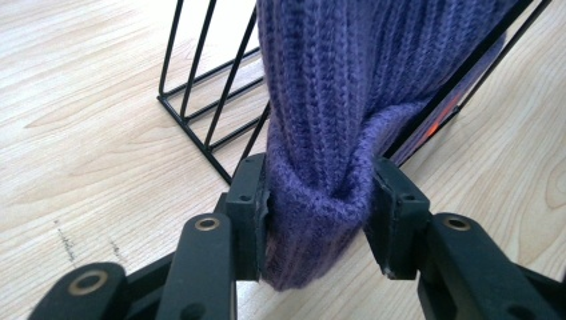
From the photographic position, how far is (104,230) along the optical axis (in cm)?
17.5

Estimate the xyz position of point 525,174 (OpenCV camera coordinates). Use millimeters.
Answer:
(185, 11, 219)

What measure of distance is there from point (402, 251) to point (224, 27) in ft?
0.875

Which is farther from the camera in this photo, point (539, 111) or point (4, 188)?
point (539, 111)

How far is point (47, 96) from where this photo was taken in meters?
0.217

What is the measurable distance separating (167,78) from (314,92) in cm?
20.6

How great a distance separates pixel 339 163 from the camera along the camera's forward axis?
0.072 meters

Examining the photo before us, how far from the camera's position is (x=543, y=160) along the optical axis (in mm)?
227

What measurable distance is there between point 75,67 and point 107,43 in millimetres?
35

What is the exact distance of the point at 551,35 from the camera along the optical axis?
1.037 ft

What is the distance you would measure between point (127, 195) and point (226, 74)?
0.124m

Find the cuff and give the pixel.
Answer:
(314,220)

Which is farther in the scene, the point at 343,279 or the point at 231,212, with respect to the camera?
the point at 343,279

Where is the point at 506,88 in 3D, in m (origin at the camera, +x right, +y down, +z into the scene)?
(0.207, -0.066, 0.266)

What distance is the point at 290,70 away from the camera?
64mm

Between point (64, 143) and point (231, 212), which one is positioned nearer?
point (231, 212)

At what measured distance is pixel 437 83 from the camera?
8.6 centimetres

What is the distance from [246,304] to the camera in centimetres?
16.4
